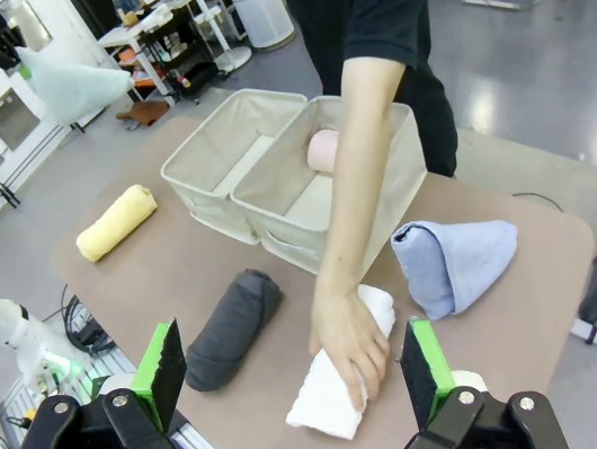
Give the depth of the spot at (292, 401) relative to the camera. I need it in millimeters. 564 mm from the camera.
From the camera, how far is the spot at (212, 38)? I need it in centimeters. Approximately 322.2 cm.
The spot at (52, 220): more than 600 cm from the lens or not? No.
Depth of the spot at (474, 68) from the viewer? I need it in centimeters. 226.6 cm, roughly.
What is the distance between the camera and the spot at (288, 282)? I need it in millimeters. It's about 696 mm away.
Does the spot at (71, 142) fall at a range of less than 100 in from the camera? No.
